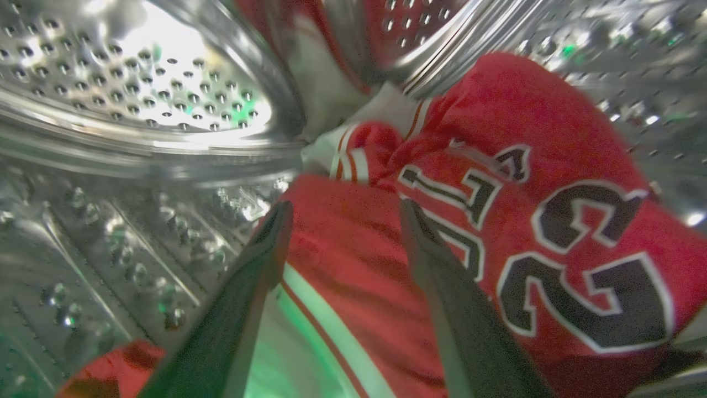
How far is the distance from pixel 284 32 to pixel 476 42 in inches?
6.87

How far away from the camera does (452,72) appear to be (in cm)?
26.0

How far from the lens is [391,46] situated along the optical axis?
267 millimetres

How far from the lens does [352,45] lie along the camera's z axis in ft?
0.847

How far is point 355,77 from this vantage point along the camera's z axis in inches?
11.12

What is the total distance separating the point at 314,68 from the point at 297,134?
7.1cm

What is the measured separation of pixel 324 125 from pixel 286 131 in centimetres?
4.2

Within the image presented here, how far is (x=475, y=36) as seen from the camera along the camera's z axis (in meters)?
0.248

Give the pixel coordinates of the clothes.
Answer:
(497, 182)

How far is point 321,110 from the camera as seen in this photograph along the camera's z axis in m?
0.295

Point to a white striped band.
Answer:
(326, 315)

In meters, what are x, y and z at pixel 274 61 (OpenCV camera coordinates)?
(-0.069, -0.120, 0.248)

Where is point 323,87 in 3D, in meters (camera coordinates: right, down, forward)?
(-0.028, -0.107, 0.279)

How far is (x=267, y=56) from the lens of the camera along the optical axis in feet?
0.795

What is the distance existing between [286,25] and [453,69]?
0.157 metres

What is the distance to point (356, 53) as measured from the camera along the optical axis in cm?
26.5
